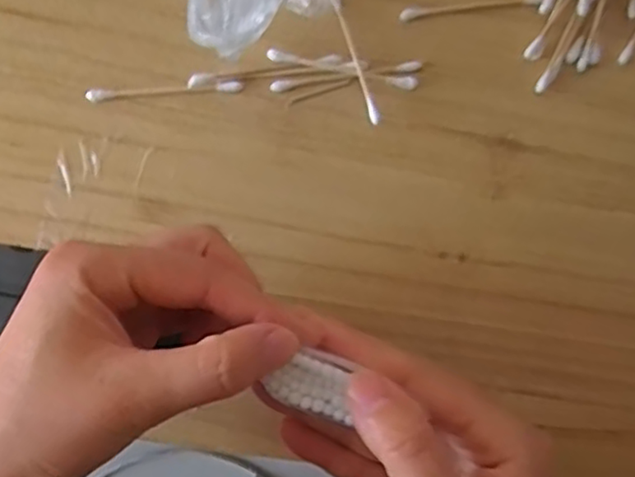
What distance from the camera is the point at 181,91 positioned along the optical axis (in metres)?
0.311

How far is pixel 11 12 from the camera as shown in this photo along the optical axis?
31.3 cm

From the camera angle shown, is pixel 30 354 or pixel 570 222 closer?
pixel 30 354

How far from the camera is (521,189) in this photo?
311 millimetres

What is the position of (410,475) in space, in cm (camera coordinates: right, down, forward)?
(2.8, 7.2, 20.0)

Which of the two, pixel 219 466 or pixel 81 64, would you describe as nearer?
pixel 81 64

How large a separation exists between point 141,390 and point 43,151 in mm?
158

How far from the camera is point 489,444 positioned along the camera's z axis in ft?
0.715

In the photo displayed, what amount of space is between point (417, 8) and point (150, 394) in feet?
0.727

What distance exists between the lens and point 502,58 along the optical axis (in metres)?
0.318

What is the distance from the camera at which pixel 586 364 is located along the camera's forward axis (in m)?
0.302

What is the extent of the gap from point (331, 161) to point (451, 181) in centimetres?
5.7

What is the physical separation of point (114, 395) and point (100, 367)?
1.0cm

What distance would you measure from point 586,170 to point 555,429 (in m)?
0.122

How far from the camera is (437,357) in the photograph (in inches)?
11.86

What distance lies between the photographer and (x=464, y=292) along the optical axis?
305mm

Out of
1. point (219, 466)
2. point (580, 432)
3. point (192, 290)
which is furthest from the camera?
point (219, 466)

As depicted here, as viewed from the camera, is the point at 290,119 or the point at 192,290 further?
the point at 290,119

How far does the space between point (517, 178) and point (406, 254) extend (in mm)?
65

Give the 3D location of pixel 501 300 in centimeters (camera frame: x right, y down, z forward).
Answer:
(8.5, 2.9, 30.4)

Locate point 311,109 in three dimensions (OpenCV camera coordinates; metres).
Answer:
(-0.003, -0.061, 0.312)

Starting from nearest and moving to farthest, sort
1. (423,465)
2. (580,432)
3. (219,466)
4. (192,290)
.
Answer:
(423,465)
(192,290)
(580,432)
(219,466)

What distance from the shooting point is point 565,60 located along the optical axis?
0.318m
